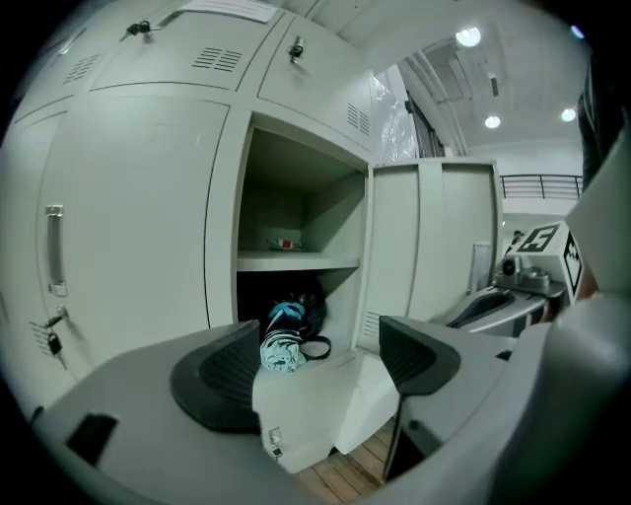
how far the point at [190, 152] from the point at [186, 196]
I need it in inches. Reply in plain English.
A straight line from the point at [190, 152] to the point at [186, 196] would be 2.1 inches long.

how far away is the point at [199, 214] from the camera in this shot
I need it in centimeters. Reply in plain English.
The range from the camera to the point at [199, 214] is 13.9 centimeters.

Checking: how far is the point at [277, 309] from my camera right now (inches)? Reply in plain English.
The point at [277, 309] is at a depth of 12.2 inches.

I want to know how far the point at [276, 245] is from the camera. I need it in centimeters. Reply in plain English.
Seen from the camera, the point at [276, 245] lies at a depth of 51.0 centimeters.

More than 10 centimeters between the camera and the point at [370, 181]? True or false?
True

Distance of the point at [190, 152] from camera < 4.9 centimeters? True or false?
False

